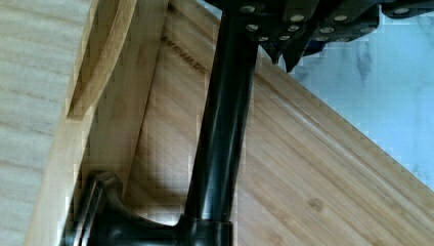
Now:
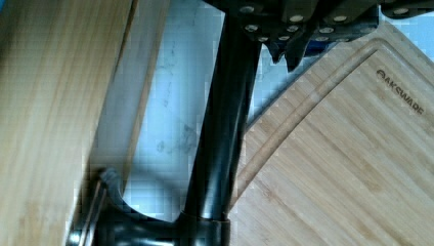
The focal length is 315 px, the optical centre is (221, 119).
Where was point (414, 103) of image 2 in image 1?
[194, 61]
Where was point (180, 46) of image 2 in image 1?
out of view
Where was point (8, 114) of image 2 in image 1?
out of view
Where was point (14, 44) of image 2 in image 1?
out of view
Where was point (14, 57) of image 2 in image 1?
out of view
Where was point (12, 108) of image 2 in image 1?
out of view
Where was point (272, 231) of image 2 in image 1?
out of view
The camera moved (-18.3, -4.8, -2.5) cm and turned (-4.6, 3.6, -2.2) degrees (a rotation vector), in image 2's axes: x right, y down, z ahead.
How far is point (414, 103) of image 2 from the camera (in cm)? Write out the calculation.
In image 1: (194, 61)
Lens distortion: small
Corrected for the turn = (194, 61) rotated by (4.6, -3.6, 2.2) degrees = (176, 32)
Disparity in x = 176 - 414 = -238 px
Pixels from centre = 176 - 221 = -45 px
Depth = (focal length * move right - pixels from centre * move ahead) / disparity = (315 * (-18.3) - (-45) * (-2.5)) / (-238) = (-5764.5 - 112.5) / (-238) = -5877 / (-238) = 24.7 cm
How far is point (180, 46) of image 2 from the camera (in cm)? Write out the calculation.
In image 1: out of view, so can't triangulate
Depth: about 23.1 cm
